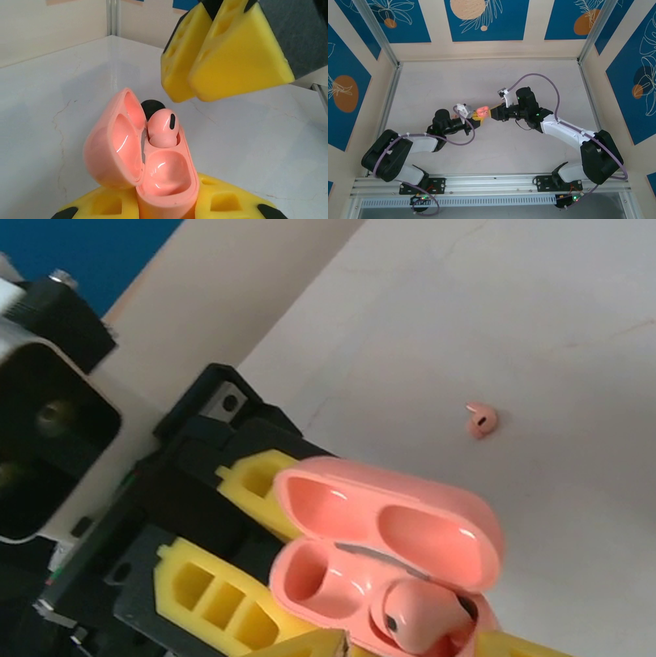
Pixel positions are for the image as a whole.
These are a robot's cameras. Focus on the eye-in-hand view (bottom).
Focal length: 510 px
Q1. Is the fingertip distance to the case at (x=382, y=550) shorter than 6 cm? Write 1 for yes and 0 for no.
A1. 1

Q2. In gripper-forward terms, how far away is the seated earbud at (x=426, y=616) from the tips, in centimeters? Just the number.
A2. 1.3

